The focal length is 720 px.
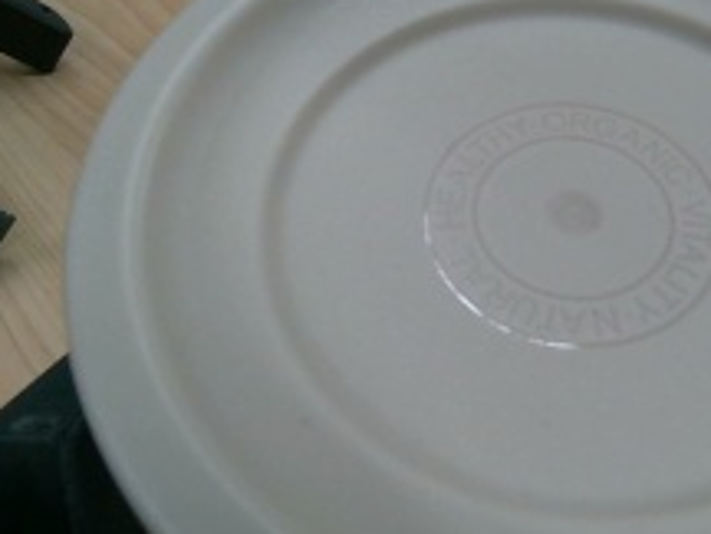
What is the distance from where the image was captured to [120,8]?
1.059ft

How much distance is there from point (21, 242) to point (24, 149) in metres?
0.045

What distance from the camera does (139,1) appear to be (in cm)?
32.4

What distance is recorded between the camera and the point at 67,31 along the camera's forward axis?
0.284 m

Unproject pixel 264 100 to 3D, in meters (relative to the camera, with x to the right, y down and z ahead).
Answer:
(-0.010, -0.020, 0.088)

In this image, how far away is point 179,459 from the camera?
64 millimetres

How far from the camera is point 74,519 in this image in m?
0.069

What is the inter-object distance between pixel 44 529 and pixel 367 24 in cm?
6.6

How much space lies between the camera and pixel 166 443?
0.065 metres

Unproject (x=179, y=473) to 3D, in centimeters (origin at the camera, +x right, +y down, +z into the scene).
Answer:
(-1.5, 1.7, 6.3)

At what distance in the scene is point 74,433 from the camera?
6.9cm

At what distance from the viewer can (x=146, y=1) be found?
323 millimetres

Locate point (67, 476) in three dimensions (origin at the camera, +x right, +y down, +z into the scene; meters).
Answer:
(-0.025, 0.019, 0.068)

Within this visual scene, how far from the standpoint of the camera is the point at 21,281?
0.233 metres
